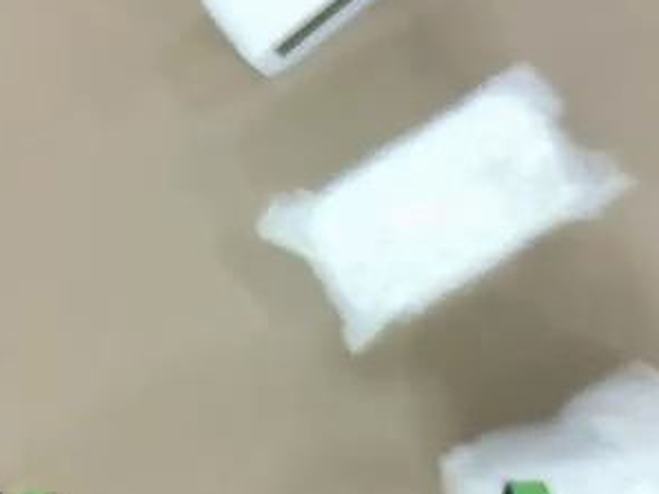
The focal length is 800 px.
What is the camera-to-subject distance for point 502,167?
41.4 centimetres

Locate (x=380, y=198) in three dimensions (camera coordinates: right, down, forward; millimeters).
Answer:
(27, -26, 423)

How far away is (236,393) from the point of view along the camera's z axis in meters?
0.492

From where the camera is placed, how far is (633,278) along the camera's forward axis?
465 mm

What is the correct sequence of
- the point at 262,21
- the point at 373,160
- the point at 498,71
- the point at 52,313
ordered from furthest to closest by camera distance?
the point at 52,313, the point at 498,71, the point at 373,160, the point at 262,21

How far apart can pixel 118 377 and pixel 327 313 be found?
5.54 inches

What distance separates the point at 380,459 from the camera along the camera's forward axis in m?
0.487

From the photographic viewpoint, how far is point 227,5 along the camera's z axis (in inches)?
15.95

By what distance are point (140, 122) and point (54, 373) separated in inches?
6.80

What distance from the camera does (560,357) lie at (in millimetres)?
472

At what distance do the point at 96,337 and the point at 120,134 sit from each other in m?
0.130

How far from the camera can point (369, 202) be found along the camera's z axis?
423 mm

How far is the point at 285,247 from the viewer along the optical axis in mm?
439

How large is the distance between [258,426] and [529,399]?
0.167 meters

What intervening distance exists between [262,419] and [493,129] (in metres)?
0.225

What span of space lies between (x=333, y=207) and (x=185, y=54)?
14.2 cm

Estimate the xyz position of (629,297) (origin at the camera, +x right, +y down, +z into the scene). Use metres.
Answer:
(0.181, 0.029, 0.466)

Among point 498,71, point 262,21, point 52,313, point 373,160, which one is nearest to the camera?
point 262,21

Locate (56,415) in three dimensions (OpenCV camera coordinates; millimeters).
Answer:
(-180, 111, 505)

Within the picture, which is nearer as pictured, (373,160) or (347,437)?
(373,160)

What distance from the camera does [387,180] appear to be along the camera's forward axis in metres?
0.422

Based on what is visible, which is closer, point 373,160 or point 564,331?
point 373,160

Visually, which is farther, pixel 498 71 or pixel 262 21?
pixel 498 71
